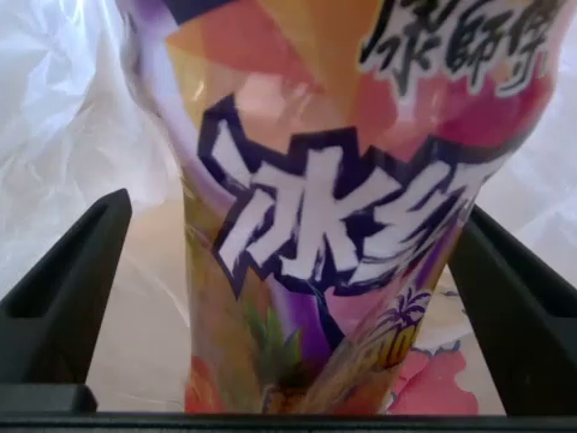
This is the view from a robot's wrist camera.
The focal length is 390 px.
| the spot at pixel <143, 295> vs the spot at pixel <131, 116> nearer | spot at pixel <131, 116> |
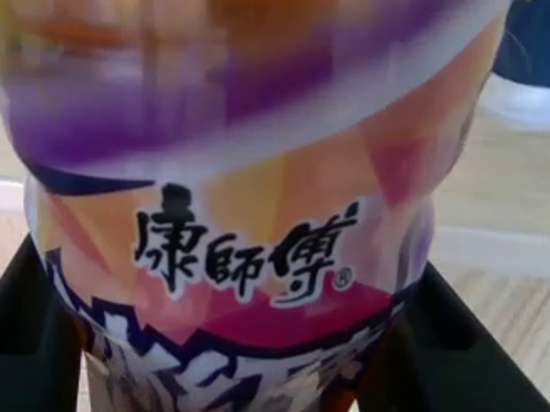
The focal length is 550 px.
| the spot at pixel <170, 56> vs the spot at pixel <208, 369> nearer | spot at pixel <170, 56> |
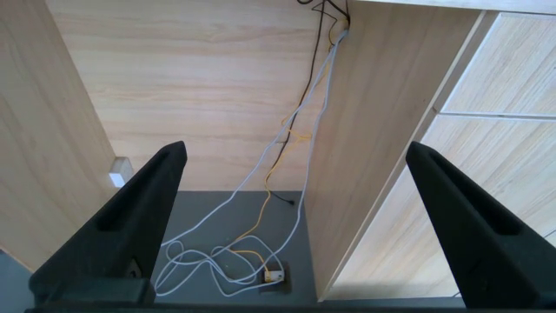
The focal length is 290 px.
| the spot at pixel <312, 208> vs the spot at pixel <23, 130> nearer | spot at pixel <23, 130> |
